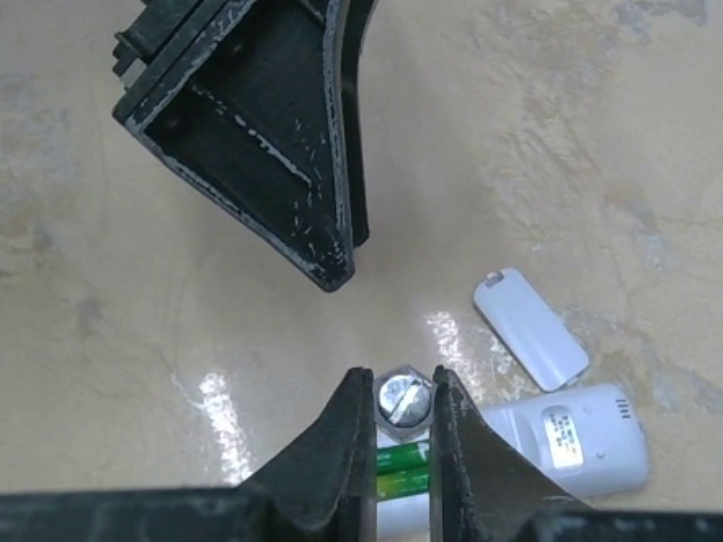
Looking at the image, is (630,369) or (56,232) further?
(56,232)

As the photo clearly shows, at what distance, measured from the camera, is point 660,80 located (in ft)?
1.165

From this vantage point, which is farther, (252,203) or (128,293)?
(128,293)

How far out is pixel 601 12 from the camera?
38.4 centimetres

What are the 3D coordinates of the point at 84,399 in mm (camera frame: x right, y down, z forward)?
(-133, 62, 315)

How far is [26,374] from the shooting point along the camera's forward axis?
0.325 m

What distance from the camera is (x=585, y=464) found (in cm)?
24.9

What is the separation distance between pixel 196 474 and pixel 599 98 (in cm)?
28.8

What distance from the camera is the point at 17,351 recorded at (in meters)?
0.332

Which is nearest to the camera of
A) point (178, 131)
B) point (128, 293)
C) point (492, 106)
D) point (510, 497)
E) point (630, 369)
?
point (510, 497)

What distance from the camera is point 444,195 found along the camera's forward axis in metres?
0.339

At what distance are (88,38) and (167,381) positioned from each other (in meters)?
0.247

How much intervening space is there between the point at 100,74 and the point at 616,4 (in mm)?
319

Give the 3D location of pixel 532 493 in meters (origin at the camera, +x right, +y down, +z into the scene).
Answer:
(0.021, 0.027, 0.075)

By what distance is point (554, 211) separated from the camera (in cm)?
32.6

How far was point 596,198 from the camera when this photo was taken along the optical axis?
0.326 m

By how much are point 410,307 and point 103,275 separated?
16.3 centimetres

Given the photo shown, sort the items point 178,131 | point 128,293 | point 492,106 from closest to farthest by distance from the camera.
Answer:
1. point 178,131
2. point 128,293
3. point 492,106

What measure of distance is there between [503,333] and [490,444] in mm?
204

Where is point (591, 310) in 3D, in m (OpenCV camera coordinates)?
(0.110, 0.019, 0.299)

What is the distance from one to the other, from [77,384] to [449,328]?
0.599ft

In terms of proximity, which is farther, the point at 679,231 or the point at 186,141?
the point at 679,231

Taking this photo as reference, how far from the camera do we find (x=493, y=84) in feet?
1.213
